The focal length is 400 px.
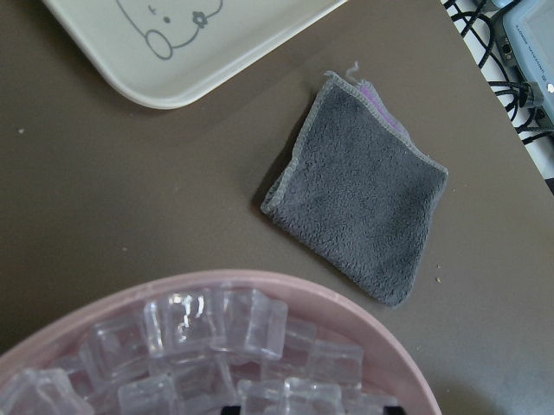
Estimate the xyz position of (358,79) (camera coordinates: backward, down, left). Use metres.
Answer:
(-0.305, -0.096, -0.061)

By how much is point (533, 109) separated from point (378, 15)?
0.854 feet

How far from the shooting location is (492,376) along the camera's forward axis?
12.79 inches

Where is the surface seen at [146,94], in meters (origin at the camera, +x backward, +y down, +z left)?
(-0.221, -0.062, 0.072)

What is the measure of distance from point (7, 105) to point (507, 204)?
38.9 centimetres

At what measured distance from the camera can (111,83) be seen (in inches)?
8.11

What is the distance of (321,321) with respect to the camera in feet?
0.604

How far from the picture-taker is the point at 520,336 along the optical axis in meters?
0.350

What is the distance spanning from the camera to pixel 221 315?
0.549 feet

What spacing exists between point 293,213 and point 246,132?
5.9 centimetres

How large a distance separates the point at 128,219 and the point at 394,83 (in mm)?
231

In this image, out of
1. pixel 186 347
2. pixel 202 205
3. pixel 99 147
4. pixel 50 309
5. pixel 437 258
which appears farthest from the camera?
pixel 437 258

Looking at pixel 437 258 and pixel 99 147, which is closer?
pixel 99 147

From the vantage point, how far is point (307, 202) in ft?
0.826

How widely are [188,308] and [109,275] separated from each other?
62 millimetres

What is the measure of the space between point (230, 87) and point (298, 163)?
0.064 metres

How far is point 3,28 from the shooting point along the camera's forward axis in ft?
0.640

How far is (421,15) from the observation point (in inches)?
13.87

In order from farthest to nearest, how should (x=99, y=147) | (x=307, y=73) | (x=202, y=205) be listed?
(x=307, y=73) → (x=202, y=205) → (x=99, y=147)

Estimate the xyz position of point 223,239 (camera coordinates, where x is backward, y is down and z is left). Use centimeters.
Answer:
(-23.3, 1.9, 3.2)

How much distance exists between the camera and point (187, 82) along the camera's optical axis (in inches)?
9.17

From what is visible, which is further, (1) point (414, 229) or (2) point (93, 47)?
(1) point (414, 229)

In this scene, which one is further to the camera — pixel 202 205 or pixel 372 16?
pixel 372 16
